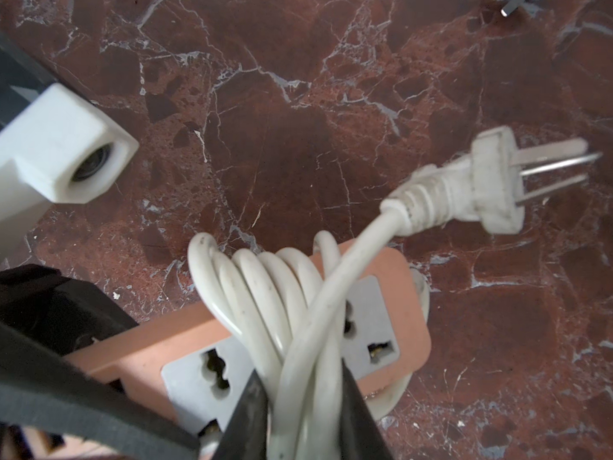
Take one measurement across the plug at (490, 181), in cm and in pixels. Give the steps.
Physical span ≈ 2.9 cm
Edge pixels: (471, 148), (519, 230)
Span in pixels = sqrt((519 - 471)^2 + (230 - 148)^2) = 95 px
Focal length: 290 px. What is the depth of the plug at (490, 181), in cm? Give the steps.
Distance = focal length * physical span / span in pixels = 290 * 2.9 / 95 = 8.9 cm
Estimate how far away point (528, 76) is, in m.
0.214
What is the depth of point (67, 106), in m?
0.091
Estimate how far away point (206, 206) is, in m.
0.231
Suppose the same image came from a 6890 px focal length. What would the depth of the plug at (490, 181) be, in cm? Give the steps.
Distance = focal length * physical span / span in pixels = 6890 * 2.9 / 95 = 210.3 cm
